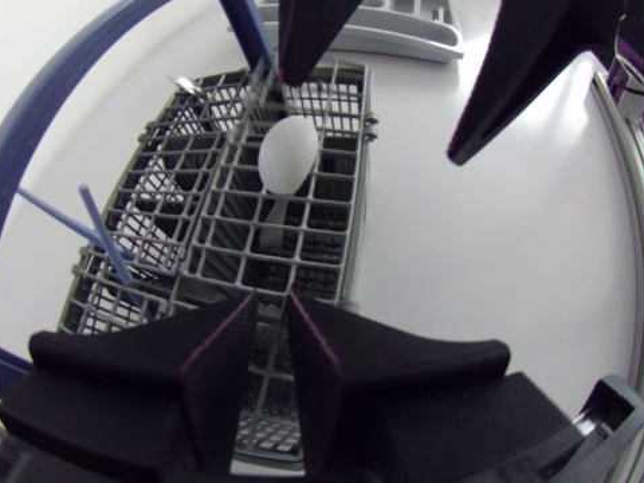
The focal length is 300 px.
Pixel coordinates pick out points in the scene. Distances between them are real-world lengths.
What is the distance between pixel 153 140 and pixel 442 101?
0.314m

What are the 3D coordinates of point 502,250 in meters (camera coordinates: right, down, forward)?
(0.159, 0.010, 0.234)

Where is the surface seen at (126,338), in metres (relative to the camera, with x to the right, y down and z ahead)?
(-0.035, 0.019, 0.045)

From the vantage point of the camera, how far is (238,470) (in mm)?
178

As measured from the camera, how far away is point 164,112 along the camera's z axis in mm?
175

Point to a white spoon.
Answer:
(281, 154)

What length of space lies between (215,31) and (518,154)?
598 mm

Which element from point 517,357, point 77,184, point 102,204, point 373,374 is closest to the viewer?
point 373,374

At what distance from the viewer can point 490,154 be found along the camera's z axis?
277 millimetres

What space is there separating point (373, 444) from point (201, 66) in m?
0.549

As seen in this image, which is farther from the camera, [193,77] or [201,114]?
[193,77]

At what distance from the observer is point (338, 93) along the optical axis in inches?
6.48

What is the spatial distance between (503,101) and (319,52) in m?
0.085

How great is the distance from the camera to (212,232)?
13.3 cm

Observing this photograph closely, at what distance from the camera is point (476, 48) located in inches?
14.53

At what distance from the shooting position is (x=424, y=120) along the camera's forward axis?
1.007 feet

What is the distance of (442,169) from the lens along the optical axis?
276 mm

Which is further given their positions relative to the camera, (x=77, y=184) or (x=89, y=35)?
(x=77, y=184)
